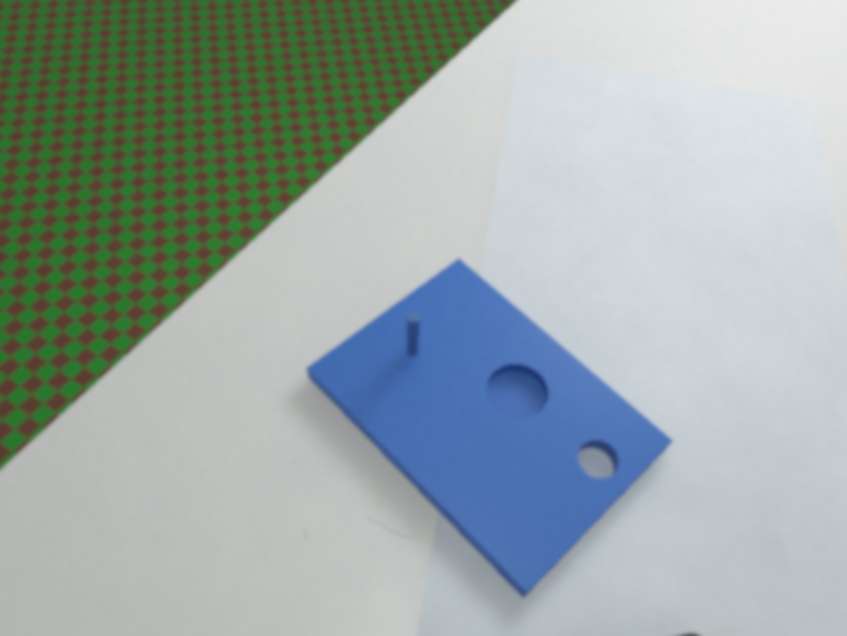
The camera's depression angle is 55 deg.
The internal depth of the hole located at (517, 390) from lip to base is 0.7 centimetres.
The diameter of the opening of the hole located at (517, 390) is 2.9 centimetres.
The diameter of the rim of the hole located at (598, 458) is 1.9 centimetres.
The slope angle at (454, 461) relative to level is 0 deg.
